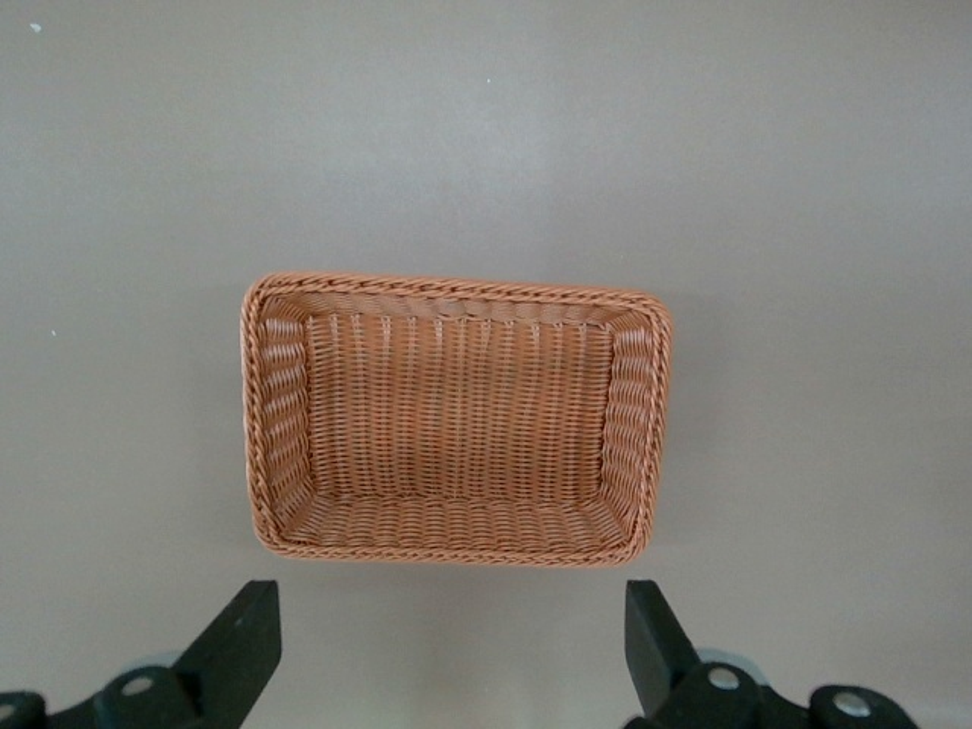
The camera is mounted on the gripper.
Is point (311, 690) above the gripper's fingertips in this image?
no
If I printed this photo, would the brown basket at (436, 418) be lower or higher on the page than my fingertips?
higher
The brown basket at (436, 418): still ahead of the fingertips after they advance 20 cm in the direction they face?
yes
